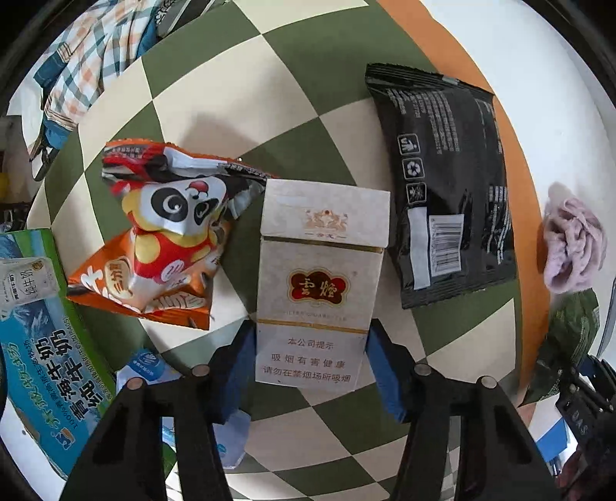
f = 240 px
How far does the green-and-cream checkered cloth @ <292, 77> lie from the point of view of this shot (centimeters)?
9
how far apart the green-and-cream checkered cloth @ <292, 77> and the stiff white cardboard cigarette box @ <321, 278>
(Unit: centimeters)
10
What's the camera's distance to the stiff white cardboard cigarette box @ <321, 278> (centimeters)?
10
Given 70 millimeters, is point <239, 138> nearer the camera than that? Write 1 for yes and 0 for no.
0
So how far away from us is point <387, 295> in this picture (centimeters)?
11
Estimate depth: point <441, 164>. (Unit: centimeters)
8
